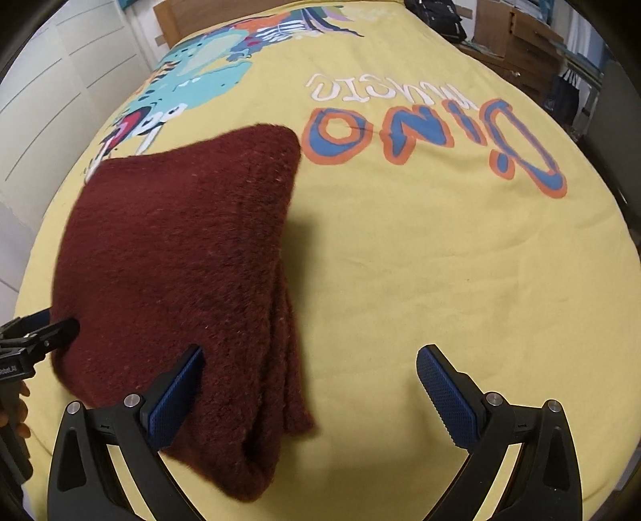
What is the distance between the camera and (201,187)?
0.392 ft

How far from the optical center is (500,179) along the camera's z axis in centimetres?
18.2

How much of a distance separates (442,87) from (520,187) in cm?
26.1

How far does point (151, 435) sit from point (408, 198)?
221 mm

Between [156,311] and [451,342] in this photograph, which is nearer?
[156,311]

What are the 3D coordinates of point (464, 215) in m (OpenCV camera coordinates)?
(0.125, -0.049, 0.177)

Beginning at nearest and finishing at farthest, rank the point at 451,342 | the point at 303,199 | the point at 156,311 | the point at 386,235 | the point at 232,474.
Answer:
the point at 232,474 < the point at 156,311 < the point at 451,342 < the point at 386,235 < the point at 303,199

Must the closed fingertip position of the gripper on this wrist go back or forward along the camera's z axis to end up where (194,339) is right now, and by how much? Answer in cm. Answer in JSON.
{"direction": "back", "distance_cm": 2.6}

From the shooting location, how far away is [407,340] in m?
0.149

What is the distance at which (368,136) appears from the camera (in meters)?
0.227

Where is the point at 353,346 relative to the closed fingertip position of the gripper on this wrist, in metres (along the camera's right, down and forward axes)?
(0.023, 0.010, 0.024)

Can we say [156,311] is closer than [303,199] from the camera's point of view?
Yes

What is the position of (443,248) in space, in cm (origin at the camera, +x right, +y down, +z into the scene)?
(9.6, -2.0, 16.9)

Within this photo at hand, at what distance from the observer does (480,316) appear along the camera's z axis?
14.5 centimetres

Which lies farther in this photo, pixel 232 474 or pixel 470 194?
pixel 470 194

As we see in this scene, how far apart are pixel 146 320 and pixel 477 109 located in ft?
1.514

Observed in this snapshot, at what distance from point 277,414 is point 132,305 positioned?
102 mm

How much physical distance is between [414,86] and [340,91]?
133mm

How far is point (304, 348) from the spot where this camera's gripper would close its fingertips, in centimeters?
3.1

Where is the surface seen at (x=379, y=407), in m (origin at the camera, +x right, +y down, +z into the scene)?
(0.040, 0.083, 0.135)

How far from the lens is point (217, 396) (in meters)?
0.093

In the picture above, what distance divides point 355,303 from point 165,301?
4.60 inches

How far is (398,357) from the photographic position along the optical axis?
0.477 feet

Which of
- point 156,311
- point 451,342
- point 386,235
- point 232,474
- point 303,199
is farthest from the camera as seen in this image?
point 303,199

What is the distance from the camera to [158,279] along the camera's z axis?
0.112 m

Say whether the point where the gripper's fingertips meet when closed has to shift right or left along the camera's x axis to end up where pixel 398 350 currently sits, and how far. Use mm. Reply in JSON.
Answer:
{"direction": "right", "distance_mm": 52}

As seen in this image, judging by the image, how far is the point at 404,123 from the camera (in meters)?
0.232
